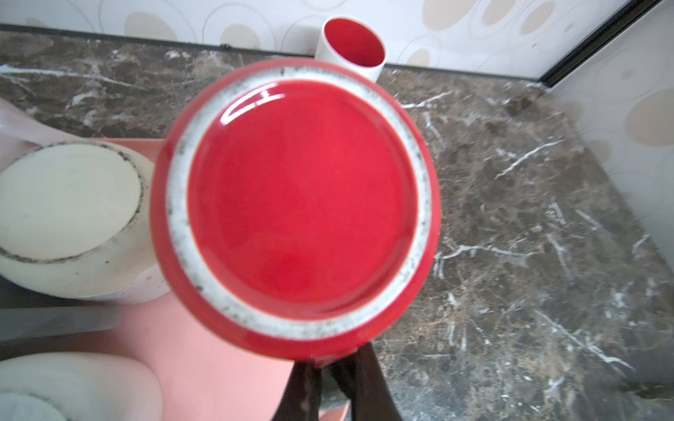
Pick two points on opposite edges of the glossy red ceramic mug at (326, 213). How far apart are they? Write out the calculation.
Real size ≈ 8.0 cm
Edge pixels: (153, 184), (438, 232)
Size in the image = √((438 − 153)² + (232 − 184)²) = 289 px
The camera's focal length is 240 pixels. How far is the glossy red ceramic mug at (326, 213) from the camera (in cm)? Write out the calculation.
Depth = focal length × real size ÷ size in the image = 240 × 8.0 ÷ 289 = 6.6 cm
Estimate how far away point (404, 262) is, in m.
0.068
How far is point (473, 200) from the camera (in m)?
0.356
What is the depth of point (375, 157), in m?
0.073
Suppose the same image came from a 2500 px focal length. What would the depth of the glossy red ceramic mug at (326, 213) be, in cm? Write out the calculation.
Depth = focal length × real size ÷ size in the image = 2500 × 8.0 ÷ 289 = 69.2 cm
